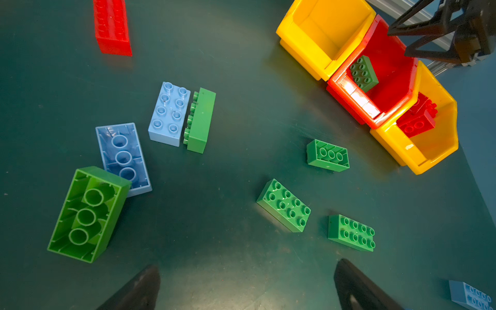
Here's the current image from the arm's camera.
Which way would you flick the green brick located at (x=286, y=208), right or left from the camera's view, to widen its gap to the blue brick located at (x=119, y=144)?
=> right
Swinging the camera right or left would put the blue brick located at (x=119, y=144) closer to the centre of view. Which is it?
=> left
